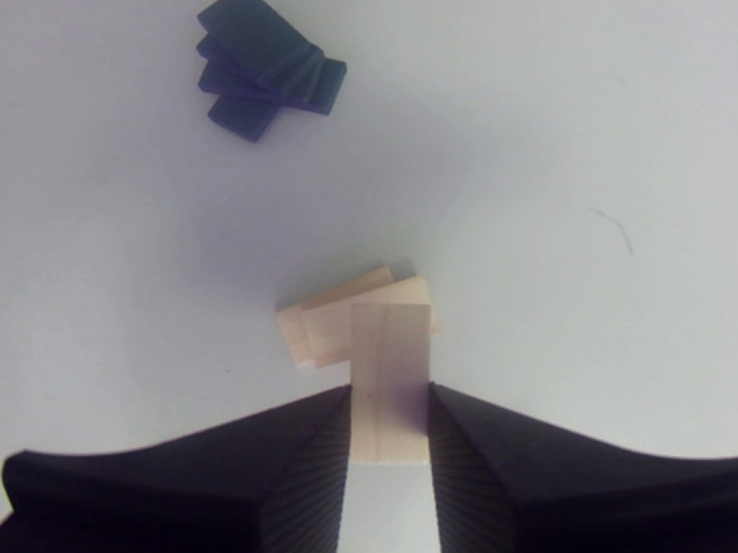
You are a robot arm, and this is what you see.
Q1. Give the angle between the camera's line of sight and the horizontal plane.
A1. 81 deg.

